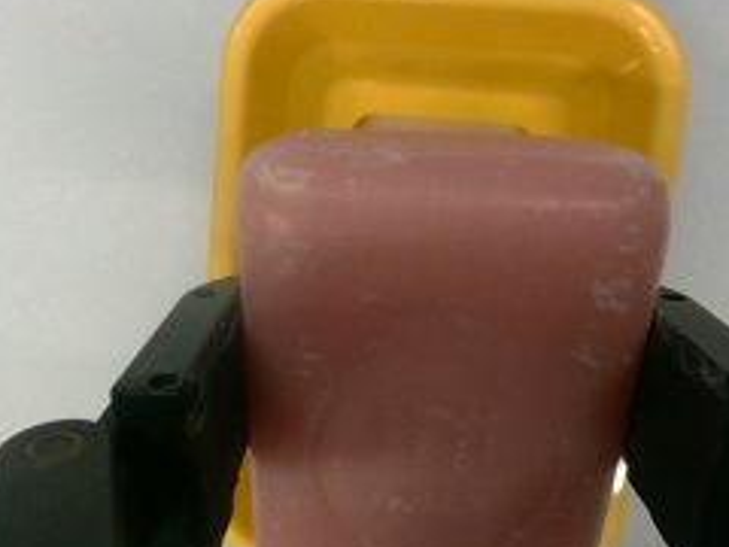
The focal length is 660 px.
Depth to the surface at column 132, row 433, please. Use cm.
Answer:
6.6
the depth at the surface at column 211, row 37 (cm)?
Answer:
17.2
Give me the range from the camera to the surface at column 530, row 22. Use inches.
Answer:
5.3
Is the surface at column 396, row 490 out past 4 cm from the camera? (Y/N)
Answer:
Y.
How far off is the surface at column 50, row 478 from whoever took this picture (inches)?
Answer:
2.3
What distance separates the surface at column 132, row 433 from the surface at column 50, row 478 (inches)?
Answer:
0.3
